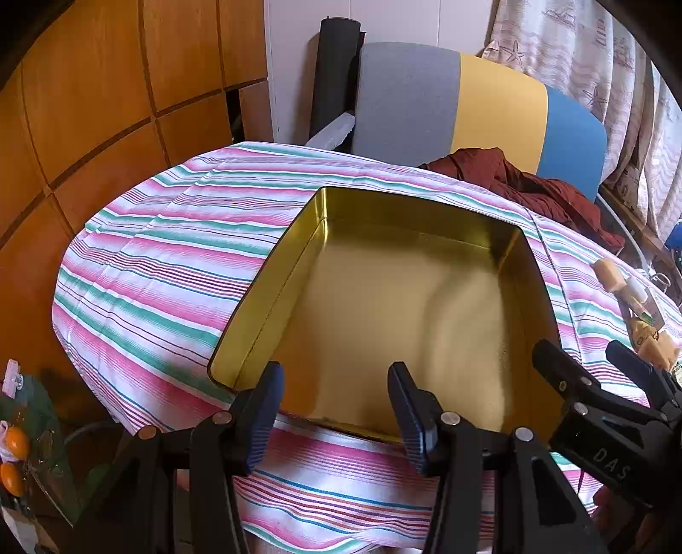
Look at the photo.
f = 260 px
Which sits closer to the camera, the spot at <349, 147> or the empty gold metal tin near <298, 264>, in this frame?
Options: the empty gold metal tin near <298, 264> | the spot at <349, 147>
the empty gold metal tin near <298, 264>

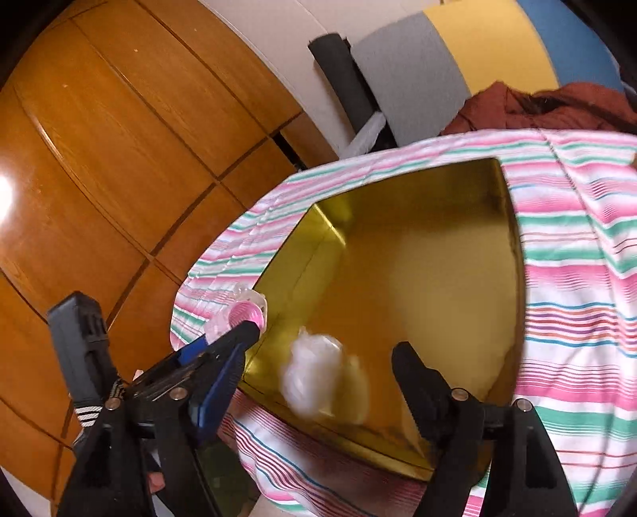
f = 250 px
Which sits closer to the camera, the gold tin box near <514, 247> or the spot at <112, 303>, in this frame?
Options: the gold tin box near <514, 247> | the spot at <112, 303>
the gold tin box near <514, 247>

